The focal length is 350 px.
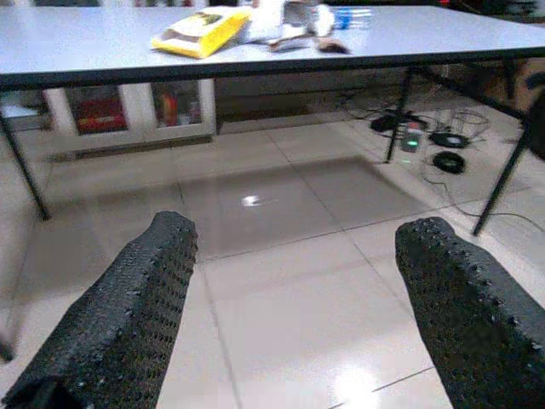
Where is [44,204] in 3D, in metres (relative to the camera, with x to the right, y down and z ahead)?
(-0.817, 0.013, 1.224)

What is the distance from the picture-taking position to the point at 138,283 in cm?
6.2

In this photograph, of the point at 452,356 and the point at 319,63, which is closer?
the point at 452,356

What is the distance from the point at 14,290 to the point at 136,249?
120.9 cm

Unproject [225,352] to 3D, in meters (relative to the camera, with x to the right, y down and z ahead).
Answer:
(-0.128, 0.395, 0.898)

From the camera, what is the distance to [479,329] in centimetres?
6.5

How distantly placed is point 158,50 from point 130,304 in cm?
67.1

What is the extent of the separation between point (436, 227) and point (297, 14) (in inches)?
31.09

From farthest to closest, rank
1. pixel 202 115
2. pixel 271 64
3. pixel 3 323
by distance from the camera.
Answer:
pixel 202 115 > pixel 3 323 > pixel 271 64

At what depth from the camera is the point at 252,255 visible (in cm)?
116.7

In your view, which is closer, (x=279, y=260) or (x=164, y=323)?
(x=164, y=323)

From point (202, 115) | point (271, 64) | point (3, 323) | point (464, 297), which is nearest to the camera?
point (464, 297)

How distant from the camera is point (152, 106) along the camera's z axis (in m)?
1.551

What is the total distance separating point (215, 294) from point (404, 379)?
554mm

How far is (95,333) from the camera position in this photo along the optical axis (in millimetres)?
53

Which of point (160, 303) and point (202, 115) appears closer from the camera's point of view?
point (160, 303)

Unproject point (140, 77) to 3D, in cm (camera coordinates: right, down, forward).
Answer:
(-22.1, -20.4, 57.1)

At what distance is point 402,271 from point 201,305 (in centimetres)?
97.6

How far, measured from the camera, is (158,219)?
9.5cm

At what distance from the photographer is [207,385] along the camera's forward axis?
833 millimetres

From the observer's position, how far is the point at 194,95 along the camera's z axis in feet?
5.230

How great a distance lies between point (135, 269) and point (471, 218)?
1.545 meters

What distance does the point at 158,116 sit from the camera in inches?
62.41
